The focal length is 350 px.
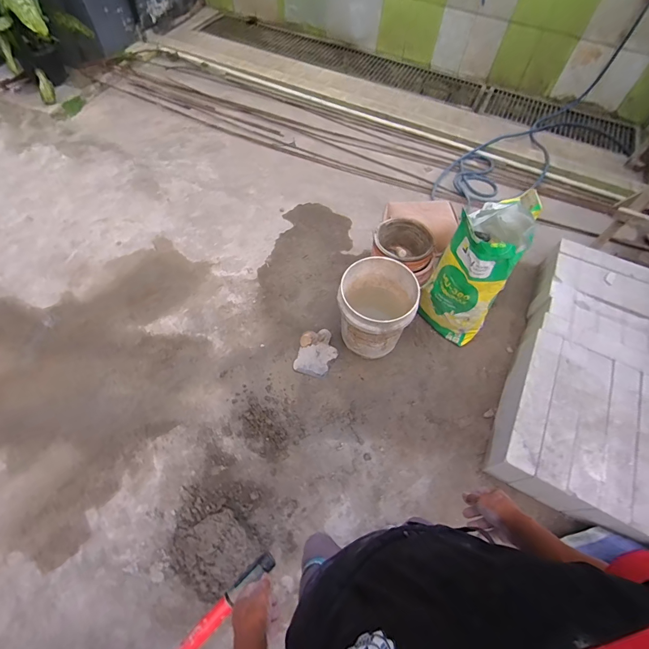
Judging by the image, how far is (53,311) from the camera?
1638 mm

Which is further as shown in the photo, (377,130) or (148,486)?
(377,130)

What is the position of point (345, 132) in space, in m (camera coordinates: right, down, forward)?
(0.154, -1.396, 2.567)

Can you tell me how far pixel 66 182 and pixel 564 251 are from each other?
2.85 metres

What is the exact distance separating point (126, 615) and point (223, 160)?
2315mm

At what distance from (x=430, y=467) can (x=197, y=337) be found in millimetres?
1138

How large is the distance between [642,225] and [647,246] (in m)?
0.26

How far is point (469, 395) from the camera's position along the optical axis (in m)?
1.50

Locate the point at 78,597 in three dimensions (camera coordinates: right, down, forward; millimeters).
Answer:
(-784, 869, 1124)

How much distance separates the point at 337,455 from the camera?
4.579ft

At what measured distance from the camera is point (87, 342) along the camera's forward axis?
1567mm

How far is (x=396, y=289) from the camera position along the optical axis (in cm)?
154.5

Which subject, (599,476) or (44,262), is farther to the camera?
(44,262)

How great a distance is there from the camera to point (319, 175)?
91.01 inches

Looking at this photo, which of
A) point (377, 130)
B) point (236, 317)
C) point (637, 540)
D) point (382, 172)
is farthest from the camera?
point (377, 130)

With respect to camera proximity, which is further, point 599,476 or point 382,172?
point 382,172

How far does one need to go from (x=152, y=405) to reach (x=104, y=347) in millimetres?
373

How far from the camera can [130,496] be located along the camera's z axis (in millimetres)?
1282

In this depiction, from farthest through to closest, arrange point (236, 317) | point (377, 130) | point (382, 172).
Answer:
point (377, 130) → point (382, 172) → point (236, 317)

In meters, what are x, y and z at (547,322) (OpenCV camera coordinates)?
(0.957, -0.009, 1.520)

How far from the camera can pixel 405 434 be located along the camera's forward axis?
145.6 cm

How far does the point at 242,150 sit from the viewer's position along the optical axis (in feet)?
7.85

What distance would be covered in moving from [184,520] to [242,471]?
24.1 centimetres
